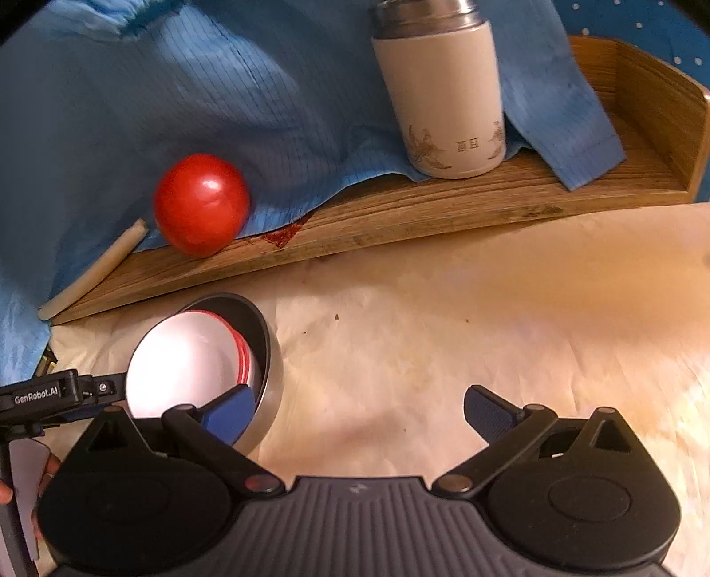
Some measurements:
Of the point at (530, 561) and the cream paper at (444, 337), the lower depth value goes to the point at (530, 561).
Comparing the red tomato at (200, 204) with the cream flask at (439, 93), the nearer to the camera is the cream flask.
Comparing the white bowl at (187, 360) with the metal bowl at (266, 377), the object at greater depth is the white bowl.
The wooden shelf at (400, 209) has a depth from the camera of 7.3 in.
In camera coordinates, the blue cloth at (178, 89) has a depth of 5.9 in.
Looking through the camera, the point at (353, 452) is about 7.2 in away.
